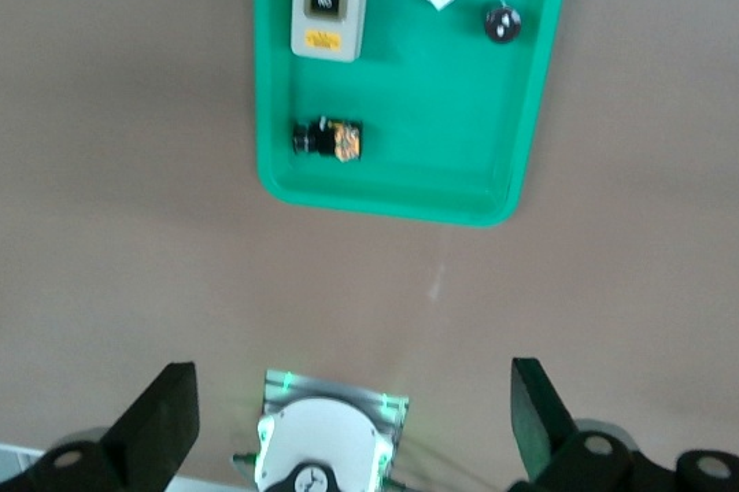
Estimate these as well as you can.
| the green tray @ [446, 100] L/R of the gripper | right |
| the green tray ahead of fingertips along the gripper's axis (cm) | 36.5 |
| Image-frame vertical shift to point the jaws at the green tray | up |
